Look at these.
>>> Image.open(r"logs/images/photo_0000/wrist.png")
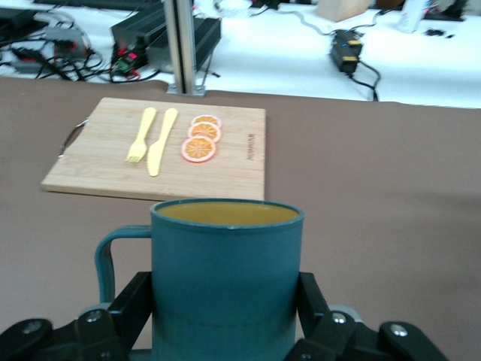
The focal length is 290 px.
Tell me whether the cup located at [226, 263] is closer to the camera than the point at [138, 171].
Yes
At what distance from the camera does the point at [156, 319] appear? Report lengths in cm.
Looks like 13.5cm.
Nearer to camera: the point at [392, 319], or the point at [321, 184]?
The nearer one is the point at [392, 319].
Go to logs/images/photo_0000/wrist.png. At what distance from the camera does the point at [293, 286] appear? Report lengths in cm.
13.5cm or so.
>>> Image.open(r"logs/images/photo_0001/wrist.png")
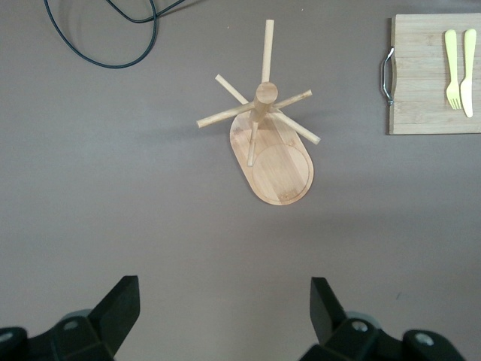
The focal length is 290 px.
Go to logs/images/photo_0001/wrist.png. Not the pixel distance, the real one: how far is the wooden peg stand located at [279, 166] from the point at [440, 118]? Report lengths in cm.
approx 34.9cm
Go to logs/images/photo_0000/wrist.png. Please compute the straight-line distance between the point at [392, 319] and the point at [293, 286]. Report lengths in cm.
roughly 26.8cm
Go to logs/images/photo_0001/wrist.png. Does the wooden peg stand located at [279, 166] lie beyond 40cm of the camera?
Yes
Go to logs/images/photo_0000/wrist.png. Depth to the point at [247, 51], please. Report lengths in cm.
81.5cm or so.
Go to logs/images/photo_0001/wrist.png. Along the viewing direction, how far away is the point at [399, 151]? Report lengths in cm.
I'd estimate 62.2cm.
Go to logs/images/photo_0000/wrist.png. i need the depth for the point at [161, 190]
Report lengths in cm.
It's roughly 42.7cm from the lens.
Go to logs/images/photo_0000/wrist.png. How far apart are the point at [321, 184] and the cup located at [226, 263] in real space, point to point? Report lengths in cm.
It's about 38.5cm.
